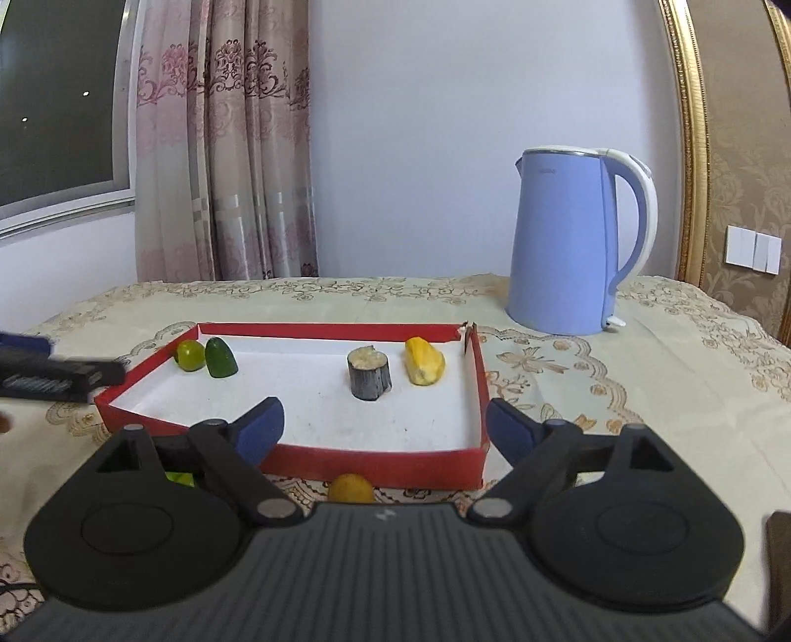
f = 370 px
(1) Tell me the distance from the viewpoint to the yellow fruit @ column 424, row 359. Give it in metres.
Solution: The camera is 0.329 m from the yellow fruit @ column 424, row 359.
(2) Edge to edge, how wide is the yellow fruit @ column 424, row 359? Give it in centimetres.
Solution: About 3.6 cm, judging by the image.
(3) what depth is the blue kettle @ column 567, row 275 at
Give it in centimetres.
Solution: It's roughly 41.1 cm from the lens.
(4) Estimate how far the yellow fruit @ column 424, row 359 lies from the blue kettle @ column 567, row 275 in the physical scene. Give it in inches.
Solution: It's about 8.8 in.
